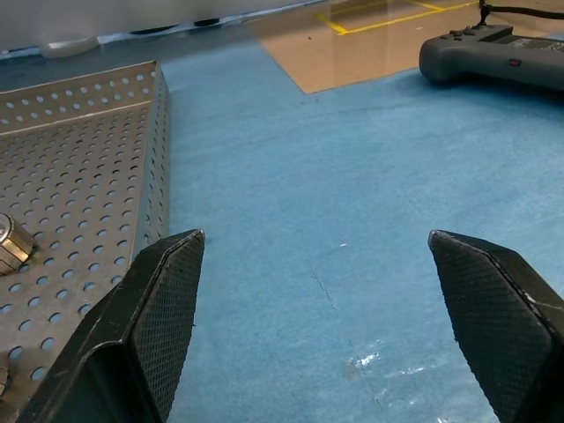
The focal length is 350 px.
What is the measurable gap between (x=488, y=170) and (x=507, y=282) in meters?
0.173

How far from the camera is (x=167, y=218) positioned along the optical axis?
227 millimetres

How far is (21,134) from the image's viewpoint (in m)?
0.355

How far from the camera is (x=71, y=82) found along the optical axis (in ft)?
1.154

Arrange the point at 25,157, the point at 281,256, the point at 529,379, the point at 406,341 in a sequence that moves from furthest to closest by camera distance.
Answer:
the point at 25,157
the point at 281,256
the point at 406,341
the point at 529,379

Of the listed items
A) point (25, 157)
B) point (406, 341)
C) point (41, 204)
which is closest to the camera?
point (406, 341)

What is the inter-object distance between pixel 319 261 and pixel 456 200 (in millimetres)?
89

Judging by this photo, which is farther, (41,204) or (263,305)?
(41,204)

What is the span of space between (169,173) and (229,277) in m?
0.117

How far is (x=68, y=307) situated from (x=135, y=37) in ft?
1.897

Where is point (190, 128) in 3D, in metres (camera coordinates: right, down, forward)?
(-0.080, -0.076, 0.319)

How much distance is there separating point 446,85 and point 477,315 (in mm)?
289

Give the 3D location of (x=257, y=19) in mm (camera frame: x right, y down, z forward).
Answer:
(-35, -331, 597)

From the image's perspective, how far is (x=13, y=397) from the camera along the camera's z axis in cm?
14.4

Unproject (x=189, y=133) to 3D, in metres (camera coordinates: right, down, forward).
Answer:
(-0.080, -0.070, 0.312)

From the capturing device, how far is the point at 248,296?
17.5 cm

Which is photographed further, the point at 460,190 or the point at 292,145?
the point at 292,145

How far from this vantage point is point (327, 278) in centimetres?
17.4

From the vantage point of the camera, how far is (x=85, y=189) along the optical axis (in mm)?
257

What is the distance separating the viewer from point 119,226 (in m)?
0.217

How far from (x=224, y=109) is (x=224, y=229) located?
0.166 m

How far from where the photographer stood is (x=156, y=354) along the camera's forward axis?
0.218ft

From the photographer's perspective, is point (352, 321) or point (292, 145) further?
point (292, 145)
